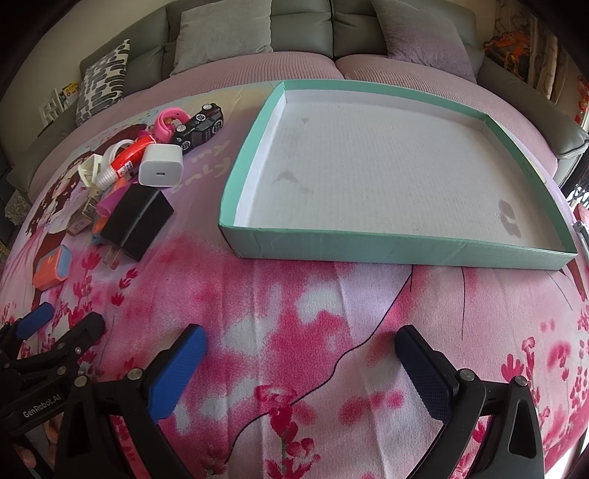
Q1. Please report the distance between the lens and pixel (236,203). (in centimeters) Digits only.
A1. 12.9

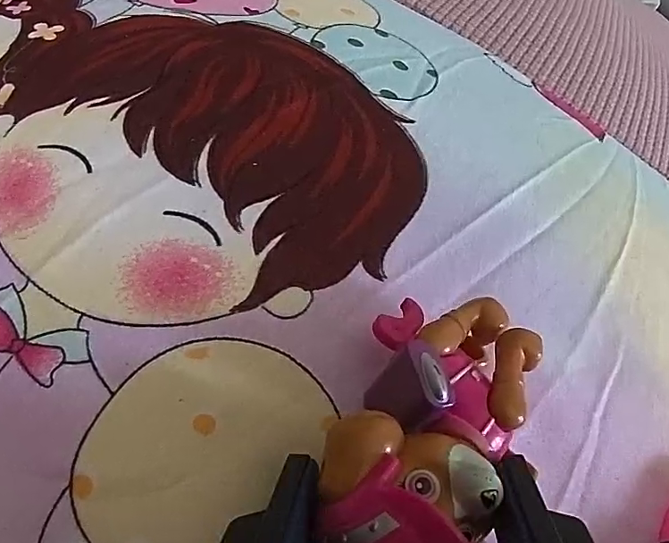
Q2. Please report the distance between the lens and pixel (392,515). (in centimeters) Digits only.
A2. 9.6

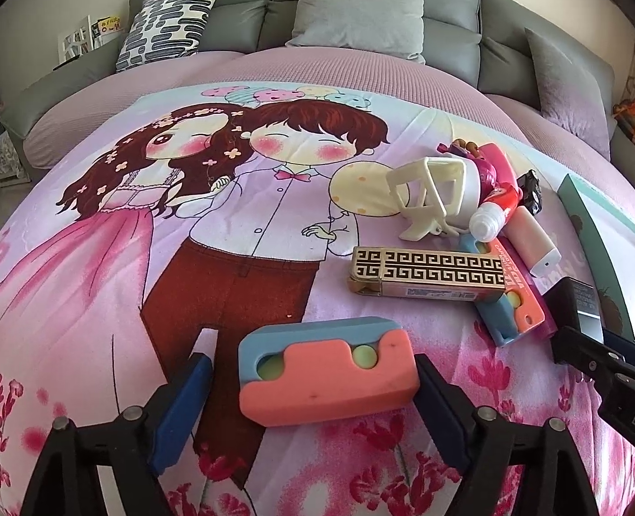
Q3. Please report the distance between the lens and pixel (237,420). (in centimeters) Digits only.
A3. 9.5

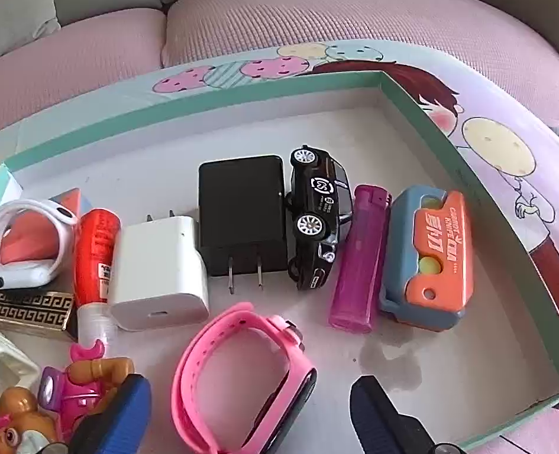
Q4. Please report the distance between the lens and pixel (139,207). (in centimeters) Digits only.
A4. 20.5

